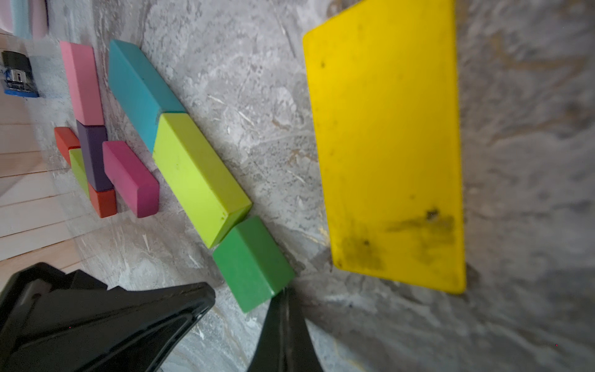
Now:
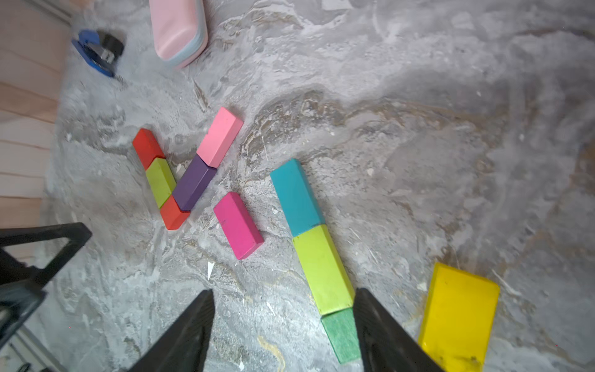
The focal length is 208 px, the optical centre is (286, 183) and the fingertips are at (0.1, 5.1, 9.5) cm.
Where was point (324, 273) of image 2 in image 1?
[189, 188]
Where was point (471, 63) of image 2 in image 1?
out of view
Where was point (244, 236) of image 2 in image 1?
[129, 183]
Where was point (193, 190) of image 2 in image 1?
[90, 162]
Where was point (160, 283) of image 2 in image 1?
[132, 273]
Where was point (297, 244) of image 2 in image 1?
[157, 161]
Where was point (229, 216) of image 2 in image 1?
[112, 169]
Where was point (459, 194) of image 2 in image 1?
out of view
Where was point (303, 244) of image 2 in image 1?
[160, 157]
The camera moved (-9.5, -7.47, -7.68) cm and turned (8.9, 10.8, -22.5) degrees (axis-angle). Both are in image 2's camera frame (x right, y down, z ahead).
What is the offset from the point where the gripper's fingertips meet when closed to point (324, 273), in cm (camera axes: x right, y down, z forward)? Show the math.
Match in image 1: (189, 188)
Lens distortion: small
Without the rotation = (189, 188) rotated by (-8.9, -10.8, 22.5) degrees = (137, 172)
Shift in x = 137 - 324 = -187 px
Pixels from centre = 137 - 286 = -149 px
Depth = (focal length · move right - pixels from centre · move ahead) / shift = (208 · (-9.5) - (-149) · (-7.68)) / (-187) = (-1976 - 1144.32) / (-187) = -3120.32 / (-187) = 16.7 cm
Right of the camera ≈ 3.1 cm
Down from the camera ≈ 6.8 cm
Offset = (right, down, depth) - fingertips = (3.1, 6.8, 16.7) - (0.1, 5.1, 9.5) = (3.0, 1.7, 7.2) cm
Between the fingers? no
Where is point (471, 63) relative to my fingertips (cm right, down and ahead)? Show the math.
Match in image 1: out of view, so can't triangulate
Estimated depth ≈ 15.1 cm
Right of the camera ≈ 13.5 cm
Down from the camera ≈ -8.1 cm
Offset = (right, down, depth) - fingertips = (13.5, -8.1, 15.1) - (0.1, 5.1, 9.5) = (13.4, -13.2, 5.6) cm
Between the fingers? no
